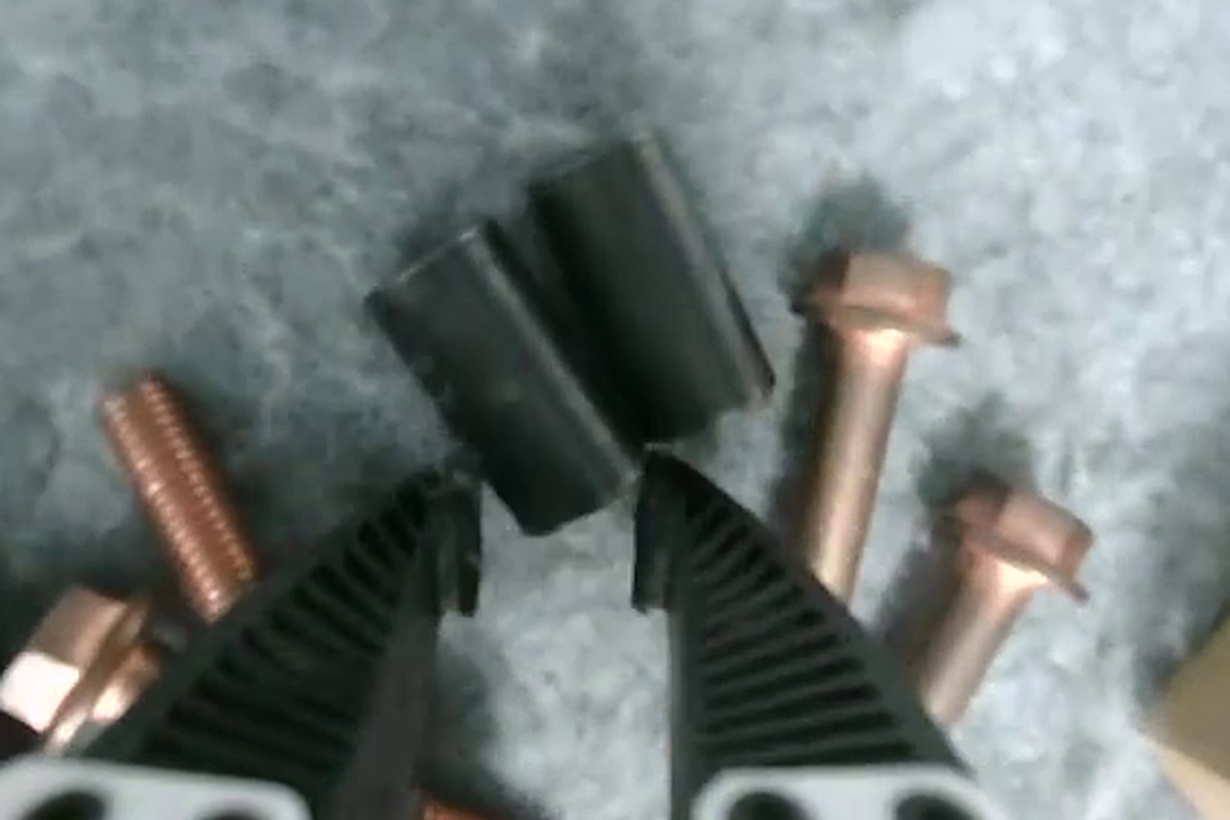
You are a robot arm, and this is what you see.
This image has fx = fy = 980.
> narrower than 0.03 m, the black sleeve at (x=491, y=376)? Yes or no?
yes
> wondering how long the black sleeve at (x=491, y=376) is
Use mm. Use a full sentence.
The physical length of the black sleeve at (x=491, y=376) comes to roughly 33 mm.
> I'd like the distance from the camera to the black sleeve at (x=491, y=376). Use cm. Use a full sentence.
Measured from the camera, the black sleeve at (x=491, y=376) is 10 cm away.
